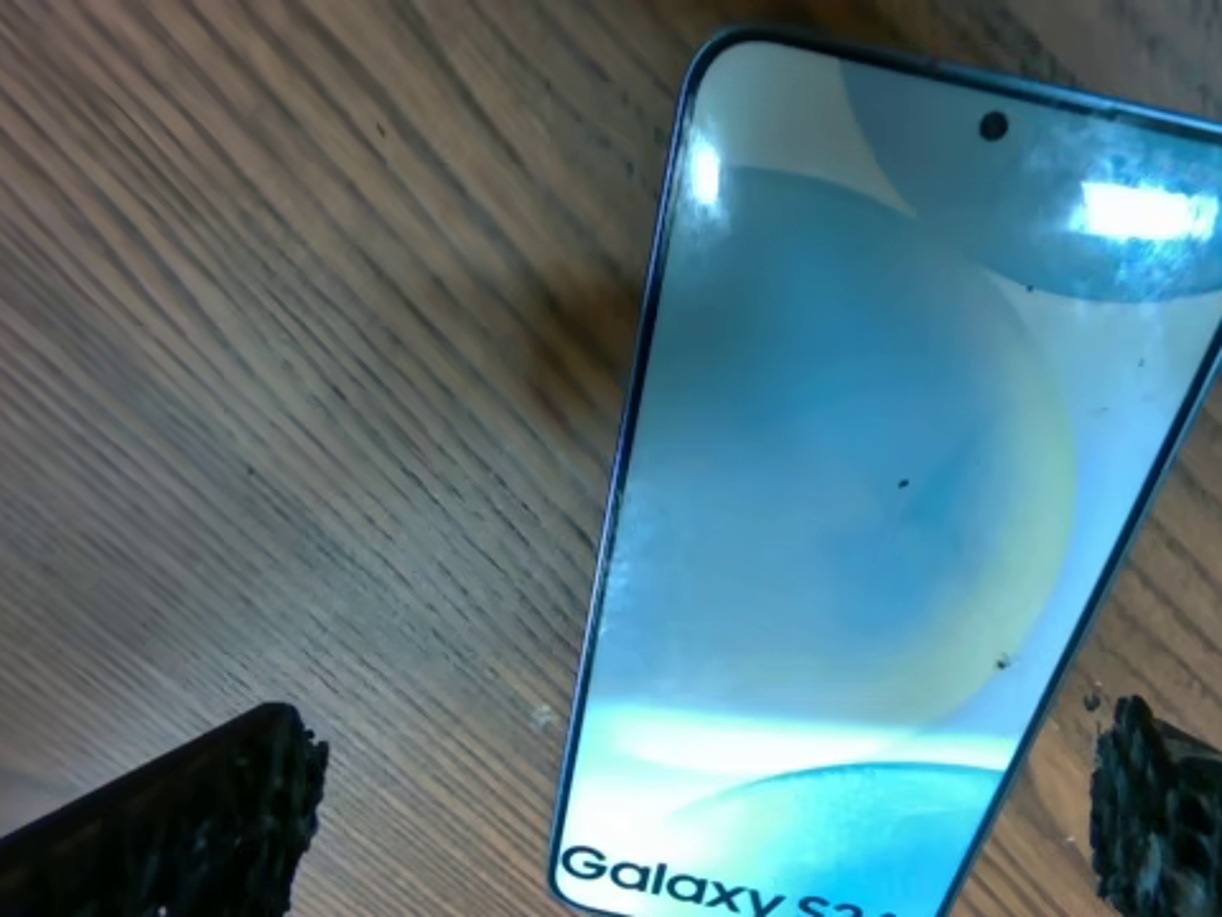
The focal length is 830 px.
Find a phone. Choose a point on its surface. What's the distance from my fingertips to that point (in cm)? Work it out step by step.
Where the fingertips would meet: at (707, 754), depth ~ 9.5 cm
Phone: at (958, 258), depth ~ 10.5 cm
Forward = object depth - fingertip depth = 10.5 - 9.5 = 1.0 cm
Right of the fingertips ~ 3.2 cm
Down from the fingertips ~ -5.9 cm
Total distance = sqrt(forward**2 + right**2 + down**2) = sqrt(1.0**2 + 3.2**2 + (-5.9)**2) = 6.8 cm
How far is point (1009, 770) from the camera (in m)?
0.138
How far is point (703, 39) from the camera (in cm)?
10.6
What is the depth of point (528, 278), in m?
0.120
